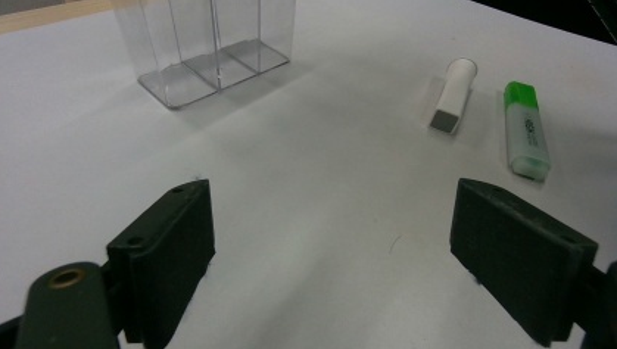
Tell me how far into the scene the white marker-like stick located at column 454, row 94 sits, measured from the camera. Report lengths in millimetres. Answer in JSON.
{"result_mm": 258}
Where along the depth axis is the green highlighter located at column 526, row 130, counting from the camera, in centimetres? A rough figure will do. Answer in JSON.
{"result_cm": 25}
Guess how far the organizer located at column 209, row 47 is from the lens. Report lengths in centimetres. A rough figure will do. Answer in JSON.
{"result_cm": 23}
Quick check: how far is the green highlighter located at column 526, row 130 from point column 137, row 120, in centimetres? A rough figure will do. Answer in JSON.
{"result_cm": 29}
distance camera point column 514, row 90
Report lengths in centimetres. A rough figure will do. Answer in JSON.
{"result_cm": 29}
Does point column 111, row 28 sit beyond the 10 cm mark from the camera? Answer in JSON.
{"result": true}
